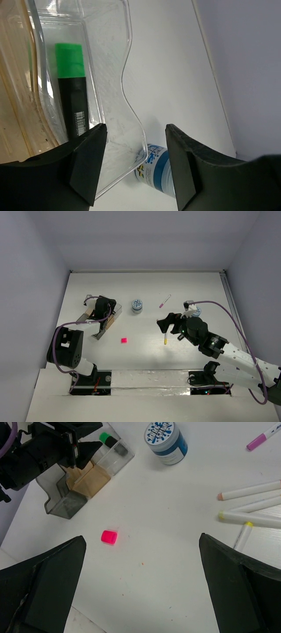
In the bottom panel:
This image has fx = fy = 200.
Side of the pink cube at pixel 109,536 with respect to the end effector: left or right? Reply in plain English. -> To line up with the pink cube at pixel 109,536, the gripper must shift left.
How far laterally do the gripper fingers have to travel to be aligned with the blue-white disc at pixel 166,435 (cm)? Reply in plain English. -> I need to move sideways to line up with the blue-white disc at pixel 166,435, and the move is 3.7 centimeters to the right.
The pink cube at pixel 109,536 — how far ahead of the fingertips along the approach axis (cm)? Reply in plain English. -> In the gripper's forward direction, the gap from the tips to the pink cube at pixel 109,536 measures 15.2 centimeters.
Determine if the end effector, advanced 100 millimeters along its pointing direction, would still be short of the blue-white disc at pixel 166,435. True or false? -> true
